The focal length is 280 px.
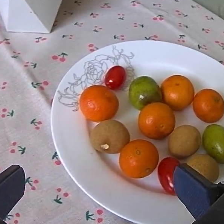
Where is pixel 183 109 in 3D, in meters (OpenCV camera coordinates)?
(0.066, -0.002, 0.254)

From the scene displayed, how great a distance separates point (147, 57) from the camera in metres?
0.298

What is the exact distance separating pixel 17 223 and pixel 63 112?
0.101m

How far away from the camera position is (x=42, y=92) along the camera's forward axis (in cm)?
26.4

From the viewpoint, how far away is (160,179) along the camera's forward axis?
208 millimetres

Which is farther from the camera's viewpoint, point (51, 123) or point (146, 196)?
point (51, 123)

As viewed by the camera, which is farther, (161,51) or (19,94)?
(161,51)

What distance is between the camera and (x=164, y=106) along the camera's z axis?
0.230 m

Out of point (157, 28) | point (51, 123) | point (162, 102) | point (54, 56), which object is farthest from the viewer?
point (157, 28)

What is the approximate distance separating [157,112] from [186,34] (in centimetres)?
16.8

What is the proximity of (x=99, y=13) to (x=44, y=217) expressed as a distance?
0.276 meters

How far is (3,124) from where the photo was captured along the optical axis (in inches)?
9.47

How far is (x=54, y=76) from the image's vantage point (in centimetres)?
28.2

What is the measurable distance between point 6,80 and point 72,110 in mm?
83

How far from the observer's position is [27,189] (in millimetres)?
206

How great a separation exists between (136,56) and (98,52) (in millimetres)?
41

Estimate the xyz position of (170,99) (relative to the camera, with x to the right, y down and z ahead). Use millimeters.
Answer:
(53, -11, 248)

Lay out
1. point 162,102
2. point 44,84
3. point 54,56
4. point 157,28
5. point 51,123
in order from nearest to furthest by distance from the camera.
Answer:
point 51,123, point 162,102, point 44,84, point 54,56, point 157,28

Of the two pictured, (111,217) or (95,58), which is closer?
(111,217)

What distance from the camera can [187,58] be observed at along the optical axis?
11.84 inches

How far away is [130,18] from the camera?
36.6 cm

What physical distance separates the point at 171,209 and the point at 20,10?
25.4 centimetres

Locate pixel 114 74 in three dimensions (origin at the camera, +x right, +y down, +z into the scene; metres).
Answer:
(0.003, -0.035, 0.263)
